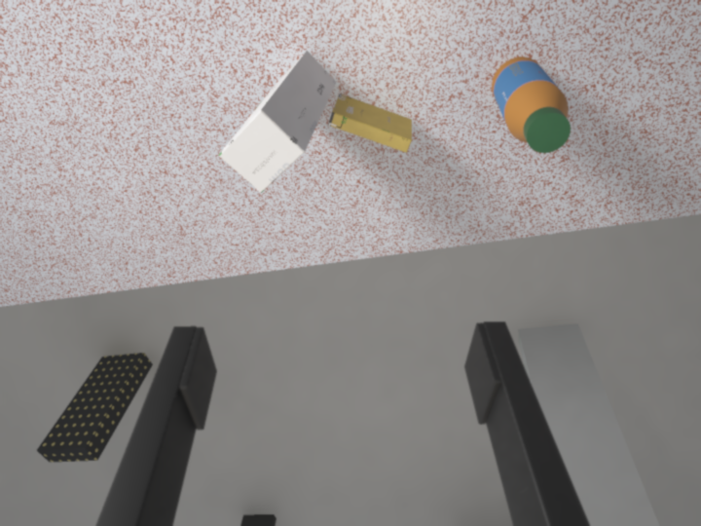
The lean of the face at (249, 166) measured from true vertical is 90 degrees.
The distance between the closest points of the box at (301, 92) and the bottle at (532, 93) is 15 cm.
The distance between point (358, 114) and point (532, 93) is 15 cm.
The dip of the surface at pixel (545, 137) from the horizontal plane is 0 degrees.
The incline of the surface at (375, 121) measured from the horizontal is 90 degrees.
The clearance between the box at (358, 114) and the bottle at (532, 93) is 8 cm.
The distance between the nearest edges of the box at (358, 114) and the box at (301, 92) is 1 cm.
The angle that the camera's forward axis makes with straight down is 37 degrees.
